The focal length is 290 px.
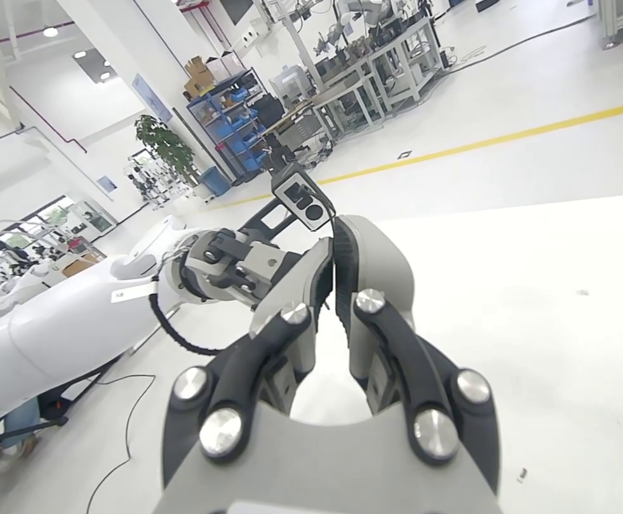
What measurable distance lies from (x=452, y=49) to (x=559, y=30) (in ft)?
4.72

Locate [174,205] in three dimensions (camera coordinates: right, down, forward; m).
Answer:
(-2.712, -1.061, 5.813)

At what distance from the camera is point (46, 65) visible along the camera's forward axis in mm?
5220

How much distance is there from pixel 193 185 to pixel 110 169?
1.98m

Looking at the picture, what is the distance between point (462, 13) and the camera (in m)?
4.41

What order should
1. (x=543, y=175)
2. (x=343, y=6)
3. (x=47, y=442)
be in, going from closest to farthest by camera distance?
1. (x=543, y=175)
2. (x=47, y=442)
3. (x=343, y=6)

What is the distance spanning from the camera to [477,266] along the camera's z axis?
16.45 inches

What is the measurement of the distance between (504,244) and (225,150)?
498.2 cm

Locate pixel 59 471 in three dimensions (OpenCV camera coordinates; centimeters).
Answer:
(-149.7, 127.1, 194.7)

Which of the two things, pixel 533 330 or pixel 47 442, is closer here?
pixel 533 330

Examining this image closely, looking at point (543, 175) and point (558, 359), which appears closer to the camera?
point (558, 359)

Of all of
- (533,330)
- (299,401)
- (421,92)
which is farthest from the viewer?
(421,92)

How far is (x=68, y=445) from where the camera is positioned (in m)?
2.10

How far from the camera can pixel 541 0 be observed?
3.31 metres

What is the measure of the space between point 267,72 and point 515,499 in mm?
6363

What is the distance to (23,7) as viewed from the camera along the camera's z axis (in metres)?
4.44

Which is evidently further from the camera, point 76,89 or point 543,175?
point 76,89

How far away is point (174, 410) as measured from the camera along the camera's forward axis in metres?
0.07

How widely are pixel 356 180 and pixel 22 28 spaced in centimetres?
643.4

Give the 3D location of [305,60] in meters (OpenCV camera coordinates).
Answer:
(-0.073, -2.793, 3.785)

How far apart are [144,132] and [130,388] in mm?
4328

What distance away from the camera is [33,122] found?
5377mm

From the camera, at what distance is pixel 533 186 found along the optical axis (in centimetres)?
138.9
